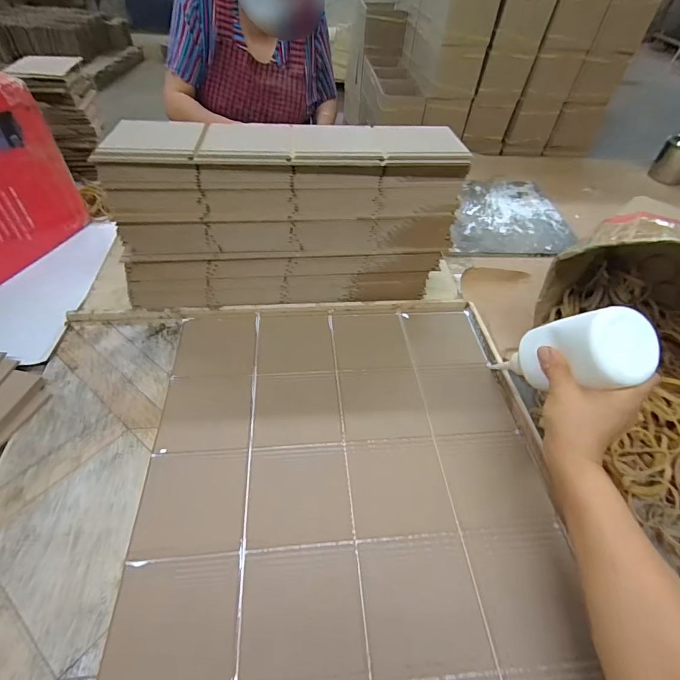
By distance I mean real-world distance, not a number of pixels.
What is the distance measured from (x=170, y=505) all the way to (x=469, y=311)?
49.3cm

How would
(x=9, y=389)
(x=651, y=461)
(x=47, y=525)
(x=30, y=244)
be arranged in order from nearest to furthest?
(x=47, y=525) → (x=651, y=461) → (x=9, y=389) → (x=30, y=244)

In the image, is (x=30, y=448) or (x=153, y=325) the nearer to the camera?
(x=30, y=448)

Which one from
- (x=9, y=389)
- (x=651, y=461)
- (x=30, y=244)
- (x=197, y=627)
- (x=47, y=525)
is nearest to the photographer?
(x=197, y=627)

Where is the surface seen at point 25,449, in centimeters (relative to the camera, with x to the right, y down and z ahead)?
(-35.9, 12.5, 45.3)

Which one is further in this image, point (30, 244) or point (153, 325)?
point (30, 244)

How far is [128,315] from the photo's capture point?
59.8 cm

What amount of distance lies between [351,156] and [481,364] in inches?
12.93

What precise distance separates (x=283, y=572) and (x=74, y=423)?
308mm

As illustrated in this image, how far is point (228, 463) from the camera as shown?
1.459ft

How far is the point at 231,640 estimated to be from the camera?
338 millimetres

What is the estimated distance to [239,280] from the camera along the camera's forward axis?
581 mm

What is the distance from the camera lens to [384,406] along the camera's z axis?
1.687 feet

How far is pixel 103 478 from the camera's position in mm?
430

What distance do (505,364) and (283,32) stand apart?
961mm

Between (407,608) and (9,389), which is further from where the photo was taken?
(9,389)

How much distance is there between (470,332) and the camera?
1.977ft

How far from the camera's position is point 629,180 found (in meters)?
0.985

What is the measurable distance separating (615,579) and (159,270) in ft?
1.939

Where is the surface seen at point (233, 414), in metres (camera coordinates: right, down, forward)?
(-0.132, 0.092, 0.490)

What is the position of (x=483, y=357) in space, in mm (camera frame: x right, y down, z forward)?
(207, 25, 571)

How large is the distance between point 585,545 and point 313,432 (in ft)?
0.936

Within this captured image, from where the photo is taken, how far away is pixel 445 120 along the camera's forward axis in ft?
3.343
